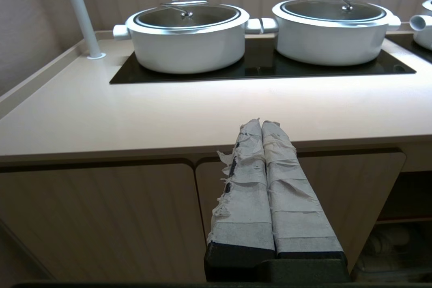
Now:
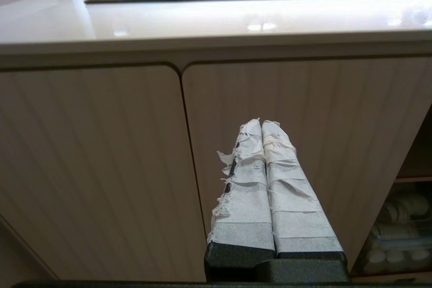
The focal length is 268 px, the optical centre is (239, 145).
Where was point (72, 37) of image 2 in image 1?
[110, 141]
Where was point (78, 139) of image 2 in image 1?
[110, 209]
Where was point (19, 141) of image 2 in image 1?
[61, 210]
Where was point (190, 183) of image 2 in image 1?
[198, 238]
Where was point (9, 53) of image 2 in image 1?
[62, 154]
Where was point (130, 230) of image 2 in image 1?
[145, 271]
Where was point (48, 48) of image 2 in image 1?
[92, 151]
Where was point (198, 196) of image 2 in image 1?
[204, 247]
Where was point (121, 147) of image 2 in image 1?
[143, 214]
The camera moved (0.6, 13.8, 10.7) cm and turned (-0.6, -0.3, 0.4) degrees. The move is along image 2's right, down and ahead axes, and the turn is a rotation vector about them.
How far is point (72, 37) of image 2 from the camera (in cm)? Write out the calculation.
Same point in image 1: (110, 141)
Lens distortion: small
Corrected for the turn = (110, 141) rotated by (0.6, 0.3, -0.4) degrees = (112, 139)
Parallax in y = 139 - 37 = 102 px
Pixels from centre = 139 - 145 = -6 px
Depth = (focal length · move down - pixels from centre · move ahead) / parallax = (268 · 13.8 - (-6) · 10.7) / 102 = (3698.4 - (-64.2)) / 102 = 3762.6 / 102 = 36.9 cm
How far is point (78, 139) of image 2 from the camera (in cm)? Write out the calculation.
Same point in image 1: (110, 209)
Lens distortion: small
Corrected for the turn = (110, 209) rotated by (0.6, 0.3, -0.4) degrees = (112, 207)
Parallax in y = 207 - 139 = 68 px
Pixels from centre = 207 - 145 = 62 px
Depth = (focal length · move down - pixels from centre · move ahead) / parallax = (268 · 13.8 - 62 · 10.7) / 68 = (3698.4 - 663.4) / 68 = 3035 / 68 = 44.6 cm
